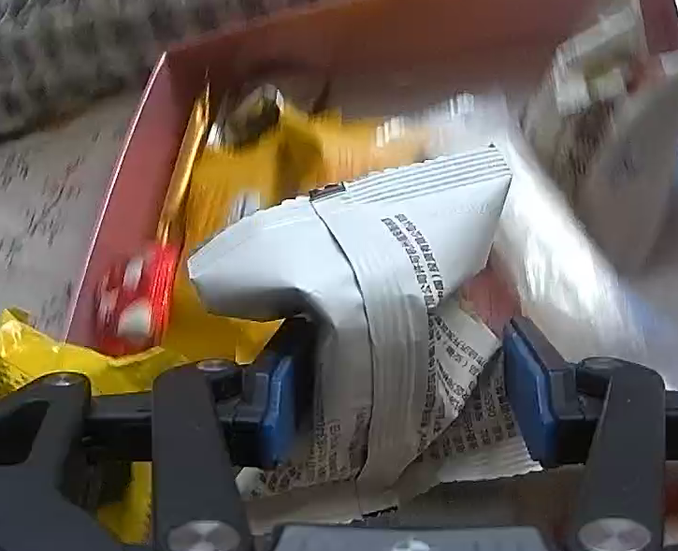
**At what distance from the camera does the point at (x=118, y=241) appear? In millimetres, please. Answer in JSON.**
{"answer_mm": 311}

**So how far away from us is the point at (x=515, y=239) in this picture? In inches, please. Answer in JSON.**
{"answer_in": 7.7}

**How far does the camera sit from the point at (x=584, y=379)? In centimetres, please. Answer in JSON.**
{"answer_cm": 9.9}

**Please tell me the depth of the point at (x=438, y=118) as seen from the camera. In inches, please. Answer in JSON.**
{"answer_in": 9.3}

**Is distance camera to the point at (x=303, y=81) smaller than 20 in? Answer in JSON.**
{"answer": true}

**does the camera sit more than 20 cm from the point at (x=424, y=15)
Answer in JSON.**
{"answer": true}

